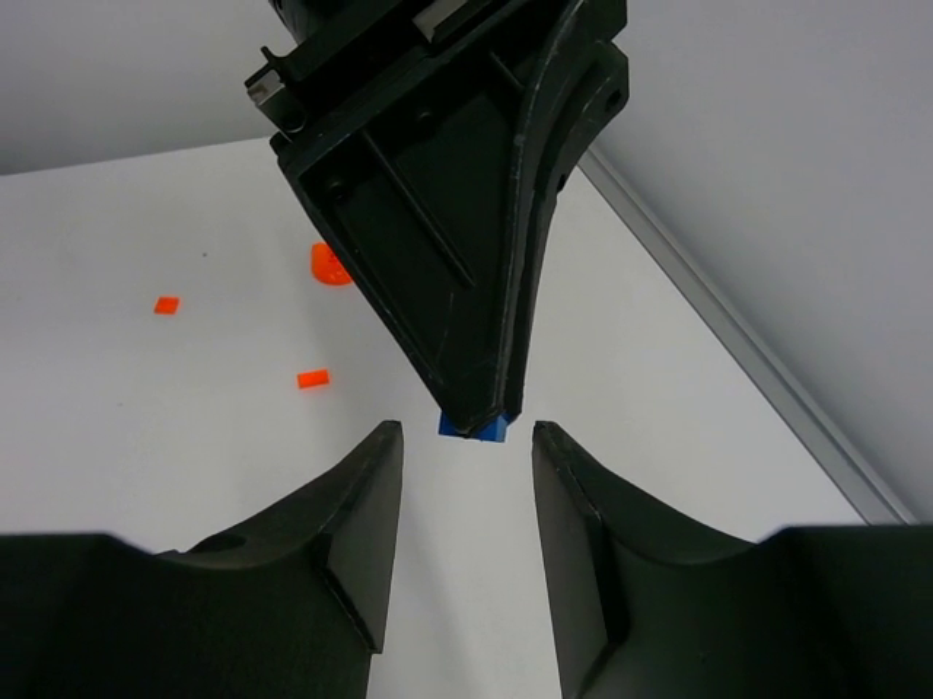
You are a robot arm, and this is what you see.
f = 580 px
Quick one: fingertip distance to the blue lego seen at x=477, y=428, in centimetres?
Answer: 0.8cm
